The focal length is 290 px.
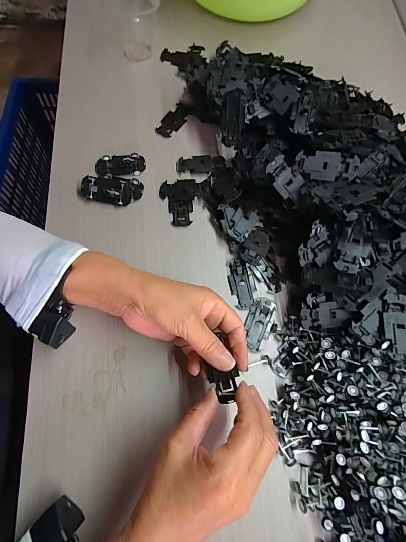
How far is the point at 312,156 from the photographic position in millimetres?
329

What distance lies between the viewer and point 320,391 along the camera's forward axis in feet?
0.996

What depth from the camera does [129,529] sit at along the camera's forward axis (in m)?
0.210

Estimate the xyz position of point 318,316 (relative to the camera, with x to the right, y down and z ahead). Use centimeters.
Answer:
(12.2, 5.0, 32.4)

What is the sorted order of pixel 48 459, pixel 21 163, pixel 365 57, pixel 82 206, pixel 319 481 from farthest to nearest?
pixel 21 163 → pixel 365 57 → pixel 82 206 → pixel 319 481 → pixel 48 459

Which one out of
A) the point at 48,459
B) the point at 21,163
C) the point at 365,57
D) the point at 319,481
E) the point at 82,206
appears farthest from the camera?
the point at 21,163

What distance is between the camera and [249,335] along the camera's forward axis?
1.119 feet

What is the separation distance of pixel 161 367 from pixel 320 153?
0.963ft

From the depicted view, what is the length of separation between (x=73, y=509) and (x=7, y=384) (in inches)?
6.96

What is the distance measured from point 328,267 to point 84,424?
1.010 ft

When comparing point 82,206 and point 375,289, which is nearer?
point 375,289

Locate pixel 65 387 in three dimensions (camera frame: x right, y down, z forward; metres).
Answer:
(-0.151, 0.127, 0.296)

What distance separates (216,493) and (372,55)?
0.760m

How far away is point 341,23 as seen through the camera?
1.787ft

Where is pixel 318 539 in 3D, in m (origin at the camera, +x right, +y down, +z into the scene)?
(0.111, 0.265, 0.293)

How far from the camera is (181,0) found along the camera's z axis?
505 mm

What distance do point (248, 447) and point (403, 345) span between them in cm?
18.7

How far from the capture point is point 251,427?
0.218m

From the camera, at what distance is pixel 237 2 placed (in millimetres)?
485

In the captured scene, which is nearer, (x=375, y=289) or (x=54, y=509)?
(x=54, y=509)

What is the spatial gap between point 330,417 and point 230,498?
0.487ft

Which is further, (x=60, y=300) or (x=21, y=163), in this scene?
(x=21, y=163)

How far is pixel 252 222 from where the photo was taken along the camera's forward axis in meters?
0.372
